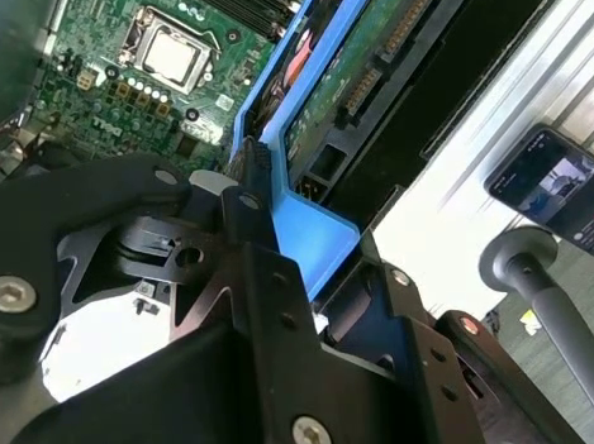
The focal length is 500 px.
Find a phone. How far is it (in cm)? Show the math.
Pixel: (549, 180)
Opposite edges: (547, 229), (593, 156)
Span in pixels = √((593 - 547)² + (229 - 156)²) = 86 px
Actual span ≈ 8.0 cm
Depth = focal length × actual span / span in pixels = 500 × 8.0 / 86 = 46.5 cm
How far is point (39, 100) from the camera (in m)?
0.428
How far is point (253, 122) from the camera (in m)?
0.213
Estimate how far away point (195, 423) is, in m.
0.066
